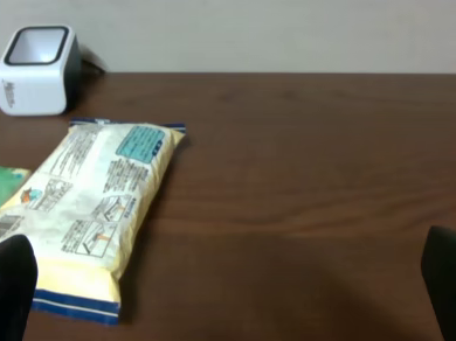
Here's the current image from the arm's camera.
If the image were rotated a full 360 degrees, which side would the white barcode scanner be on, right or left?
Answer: Left
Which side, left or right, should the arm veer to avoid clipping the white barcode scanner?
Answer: Right
